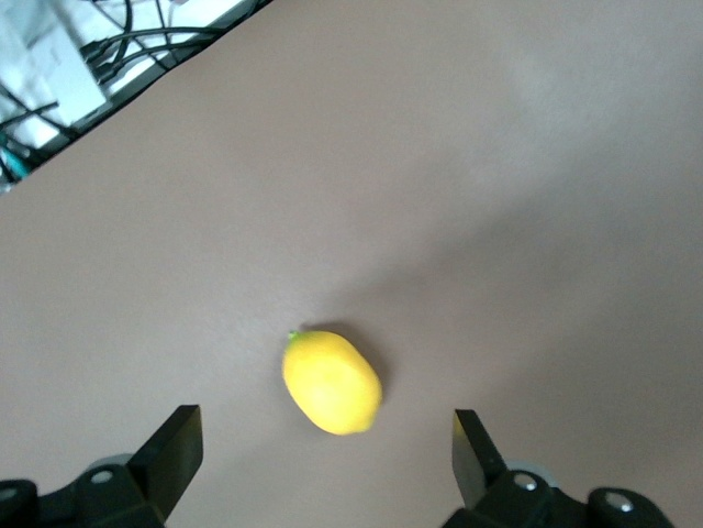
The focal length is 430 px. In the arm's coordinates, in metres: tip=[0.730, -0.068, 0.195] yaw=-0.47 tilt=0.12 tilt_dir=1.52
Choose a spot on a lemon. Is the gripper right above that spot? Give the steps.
Lemon: at (333, 384)
Spot straight below the gripper: (352, 355)
Gap right in the image ≈ -0.014 m
Gap up in the image ≈ -0.019 m
Image right, in the arm's axes = (cos(yaw), sin(yaw)) = (cos(-0.47), sin(-0.47)) = (0.892, -0.453)
Image up, in the arm's axes = (-sin(yaw), cos(yaw)) = (0.453, 0.892)
Move = gap right × image right + gap up × image up = -0.014 × (0.892, -0.453) + (-0.019) × (0.453, 0.892) = (-0.021, -0.011) m
New position = tip + move = (0.730, -0.068) + (-0.021, -0.011) = (0.709, -0.079) m
Length of the move = √((-0.021)² + (-0.011)²) = 0.024 m
Lined up (within 0.02 m)? 0.024 ≥ 0.02, so no
